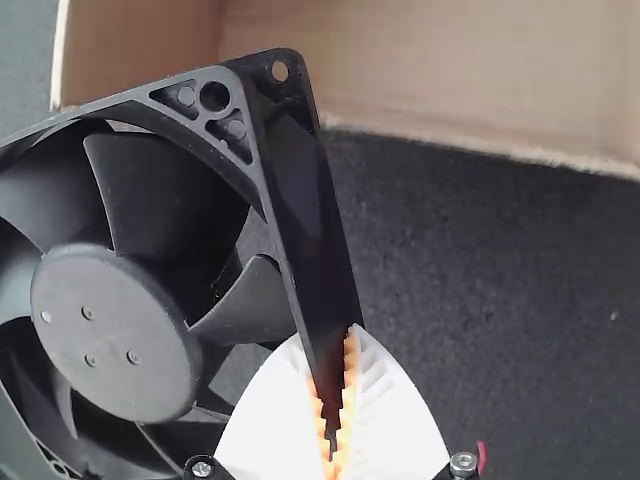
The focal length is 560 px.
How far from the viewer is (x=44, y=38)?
0.265m

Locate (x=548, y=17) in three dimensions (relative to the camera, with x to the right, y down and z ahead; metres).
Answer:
(0.080, -0.086, 0.169)

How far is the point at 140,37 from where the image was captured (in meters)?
0.177

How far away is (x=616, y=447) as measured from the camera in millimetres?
195

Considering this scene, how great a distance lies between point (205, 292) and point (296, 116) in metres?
0.051

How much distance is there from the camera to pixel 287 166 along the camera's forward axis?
115 millimetres

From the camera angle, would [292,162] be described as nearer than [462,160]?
Yes

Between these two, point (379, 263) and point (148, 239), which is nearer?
point (148, 239)

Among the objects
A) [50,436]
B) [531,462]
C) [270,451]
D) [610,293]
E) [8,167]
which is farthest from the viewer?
[531,462]

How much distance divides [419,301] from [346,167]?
0.060m

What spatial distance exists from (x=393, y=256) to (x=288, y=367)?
100mm

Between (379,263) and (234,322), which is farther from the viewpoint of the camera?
(379,263)

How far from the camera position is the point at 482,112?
0.188 metres

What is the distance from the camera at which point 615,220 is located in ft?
0.585

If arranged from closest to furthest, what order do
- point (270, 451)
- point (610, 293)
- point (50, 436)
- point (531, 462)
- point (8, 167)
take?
point (270, 451), point (8, 167), point (50, 436), point (610, 293), point (531, 462)

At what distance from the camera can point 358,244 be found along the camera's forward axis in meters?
0.221

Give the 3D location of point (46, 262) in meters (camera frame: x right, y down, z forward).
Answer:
(-0.078, 0.003, 0.135)

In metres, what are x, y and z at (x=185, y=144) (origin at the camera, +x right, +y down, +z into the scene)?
(-0.030, -0.023, 0.113)

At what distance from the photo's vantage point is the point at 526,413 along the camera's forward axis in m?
0.209

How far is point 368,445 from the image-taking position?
105 millimetres

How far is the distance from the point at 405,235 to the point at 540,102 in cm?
7.5

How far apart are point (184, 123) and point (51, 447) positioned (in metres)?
0.133

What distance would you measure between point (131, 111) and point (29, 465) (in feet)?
1.374
